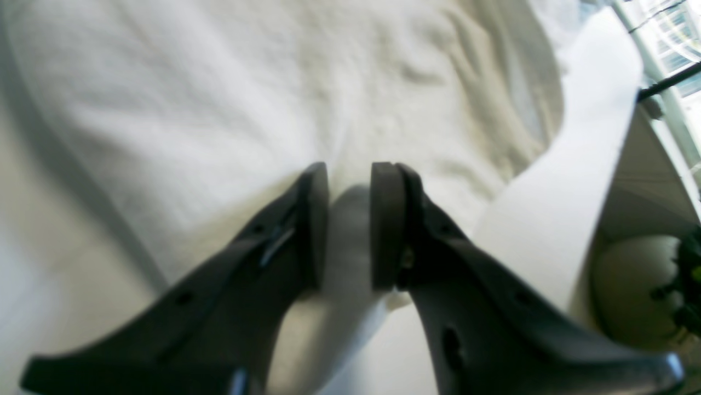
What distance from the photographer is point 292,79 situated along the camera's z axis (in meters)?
0.124

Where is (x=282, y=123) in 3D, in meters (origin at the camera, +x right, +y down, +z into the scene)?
(-0.029, -0.030, 0.117)

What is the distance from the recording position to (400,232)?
8.9 cm

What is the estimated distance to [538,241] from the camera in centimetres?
19.8

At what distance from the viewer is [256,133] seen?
0.367 feet

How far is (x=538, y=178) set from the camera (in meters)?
0.213

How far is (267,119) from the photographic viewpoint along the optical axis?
11.5 centimetres

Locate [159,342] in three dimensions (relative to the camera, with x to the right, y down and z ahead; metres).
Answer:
(-0.033, 0.024, 0.050)

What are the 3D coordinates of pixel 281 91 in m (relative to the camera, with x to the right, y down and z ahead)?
(-0.031, -0.045, 0.121)

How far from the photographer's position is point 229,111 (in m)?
0.110

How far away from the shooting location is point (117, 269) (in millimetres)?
90

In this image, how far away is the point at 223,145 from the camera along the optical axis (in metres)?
0.107
